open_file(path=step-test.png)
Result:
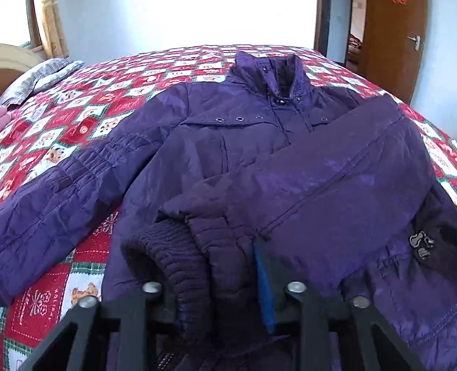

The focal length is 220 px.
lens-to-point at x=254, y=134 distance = 27.8 cm
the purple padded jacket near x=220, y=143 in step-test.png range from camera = 25.2 cm
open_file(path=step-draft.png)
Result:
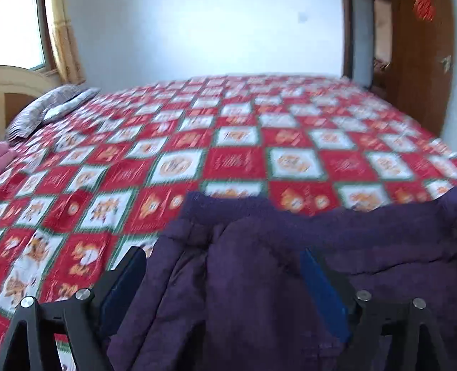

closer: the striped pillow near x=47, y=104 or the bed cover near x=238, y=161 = The bed cover
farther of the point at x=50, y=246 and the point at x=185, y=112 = The point at x=185, y=112
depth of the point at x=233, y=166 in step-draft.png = 33.9 cm
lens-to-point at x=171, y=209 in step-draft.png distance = 27.8 cm
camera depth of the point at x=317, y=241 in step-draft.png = 19.2 cm
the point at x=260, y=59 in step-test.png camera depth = 33.7 cm
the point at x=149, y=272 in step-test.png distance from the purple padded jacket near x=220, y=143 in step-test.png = 17.0 cm
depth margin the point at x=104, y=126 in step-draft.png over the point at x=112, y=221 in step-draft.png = 31.3 cm
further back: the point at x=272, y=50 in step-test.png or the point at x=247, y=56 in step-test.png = The point at x=272, y=50 in step-test.png
